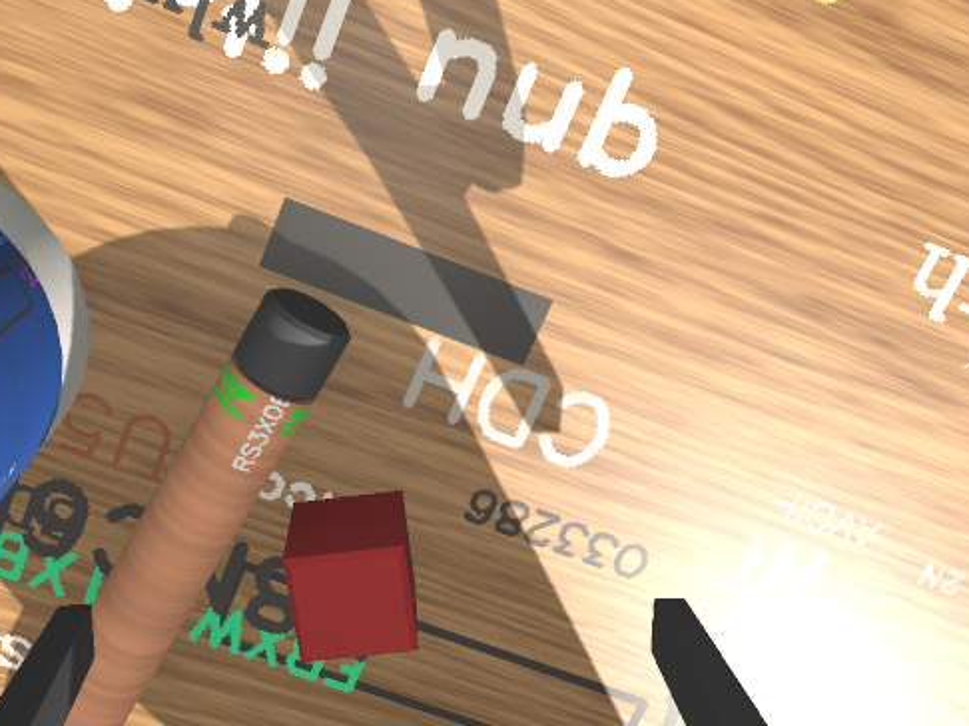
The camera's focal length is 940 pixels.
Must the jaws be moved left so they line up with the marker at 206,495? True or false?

true

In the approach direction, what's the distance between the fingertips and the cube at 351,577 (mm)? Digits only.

8

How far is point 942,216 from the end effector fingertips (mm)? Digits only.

122

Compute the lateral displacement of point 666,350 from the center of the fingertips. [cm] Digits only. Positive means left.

-5

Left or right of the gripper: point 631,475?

right

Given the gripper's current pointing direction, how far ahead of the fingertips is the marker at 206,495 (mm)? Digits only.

13

